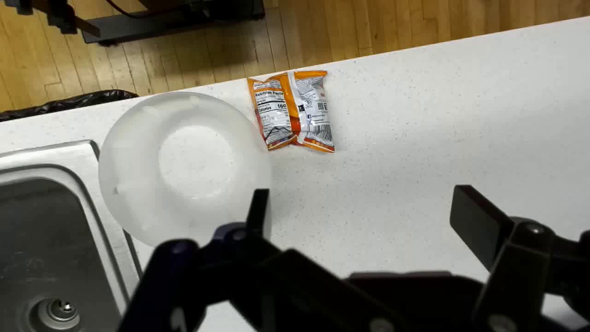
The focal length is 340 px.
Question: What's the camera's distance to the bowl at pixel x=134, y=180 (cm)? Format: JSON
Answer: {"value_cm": 46.0}

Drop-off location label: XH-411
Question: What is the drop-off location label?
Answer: XH-411

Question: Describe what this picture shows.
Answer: A black gripper is over a white counter that holds a translucent bowl and an orange-and-white snack packet, with a metal sink at the left and a wooden floor beyond.

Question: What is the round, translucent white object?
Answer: A bowl

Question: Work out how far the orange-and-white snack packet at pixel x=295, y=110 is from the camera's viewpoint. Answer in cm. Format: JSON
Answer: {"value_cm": 45.5}

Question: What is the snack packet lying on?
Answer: The white counter

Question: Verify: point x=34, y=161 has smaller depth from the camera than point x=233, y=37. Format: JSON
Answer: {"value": true}

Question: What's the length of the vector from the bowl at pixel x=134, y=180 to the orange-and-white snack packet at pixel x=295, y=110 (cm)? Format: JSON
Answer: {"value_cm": 23.9}

